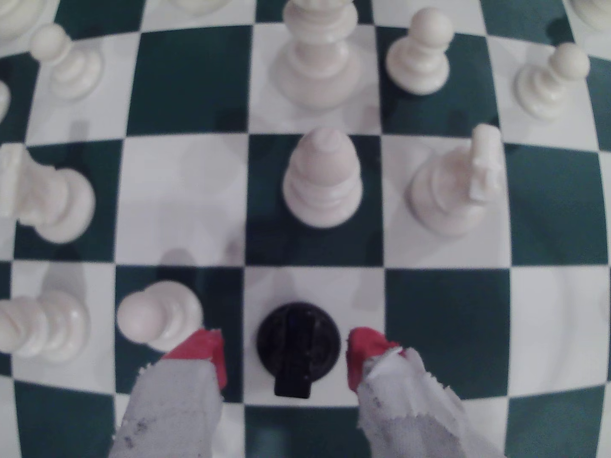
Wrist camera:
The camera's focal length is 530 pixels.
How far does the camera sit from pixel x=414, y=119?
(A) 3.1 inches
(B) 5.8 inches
B
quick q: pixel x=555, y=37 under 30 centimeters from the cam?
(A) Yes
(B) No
A
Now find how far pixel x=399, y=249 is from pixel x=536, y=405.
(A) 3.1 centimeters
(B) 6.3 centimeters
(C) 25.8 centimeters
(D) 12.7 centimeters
B
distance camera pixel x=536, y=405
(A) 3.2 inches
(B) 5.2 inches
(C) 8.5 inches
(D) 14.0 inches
B
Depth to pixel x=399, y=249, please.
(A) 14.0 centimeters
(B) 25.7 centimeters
A
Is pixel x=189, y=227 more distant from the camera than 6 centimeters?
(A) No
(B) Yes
B
